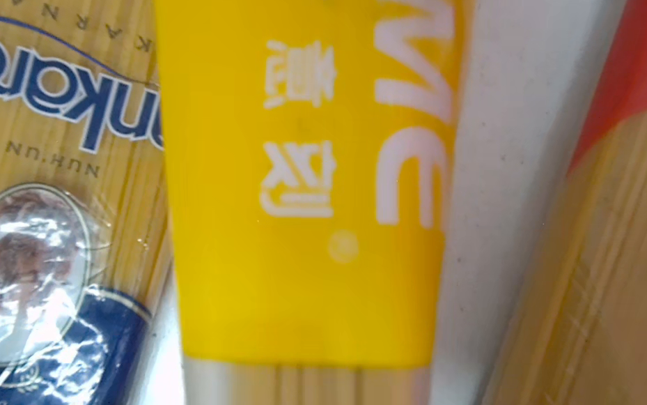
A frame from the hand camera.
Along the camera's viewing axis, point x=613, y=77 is 6.1 in out.
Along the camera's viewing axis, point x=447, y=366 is 6.8 in out.
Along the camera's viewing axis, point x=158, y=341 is 6.9 in out.
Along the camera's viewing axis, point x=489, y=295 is 6.8 in out.
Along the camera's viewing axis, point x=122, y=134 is 5.9 in out.
